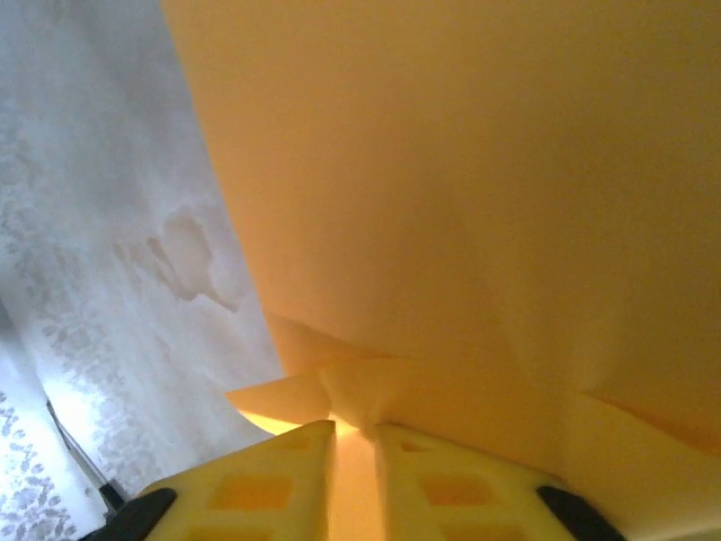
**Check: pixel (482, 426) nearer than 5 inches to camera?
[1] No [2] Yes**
[2] Yes

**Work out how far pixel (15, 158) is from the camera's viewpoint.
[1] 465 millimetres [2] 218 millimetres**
[2] 218 millimetres

